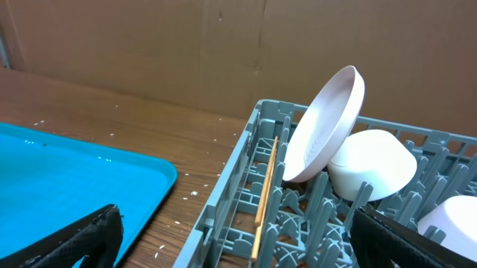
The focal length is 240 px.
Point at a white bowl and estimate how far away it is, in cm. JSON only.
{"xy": [373, 160], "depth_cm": 31.0}
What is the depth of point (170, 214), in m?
0.334
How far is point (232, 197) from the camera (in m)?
0.293
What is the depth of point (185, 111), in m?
0.669
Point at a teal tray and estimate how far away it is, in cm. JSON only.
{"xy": [67, 176], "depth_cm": 37.3}
